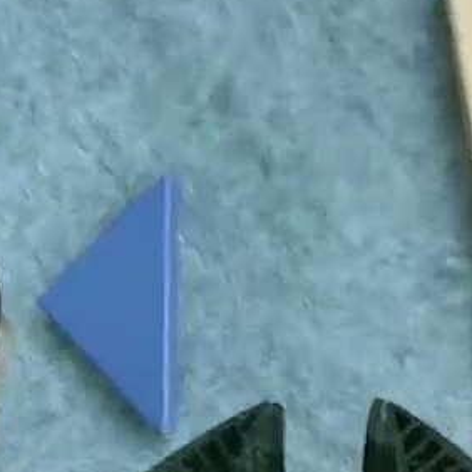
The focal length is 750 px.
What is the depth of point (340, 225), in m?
0.19
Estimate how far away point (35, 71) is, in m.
0.20
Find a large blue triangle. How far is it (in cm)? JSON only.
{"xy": [109, 300], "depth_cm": 18.8}
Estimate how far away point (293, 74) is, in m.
0.20
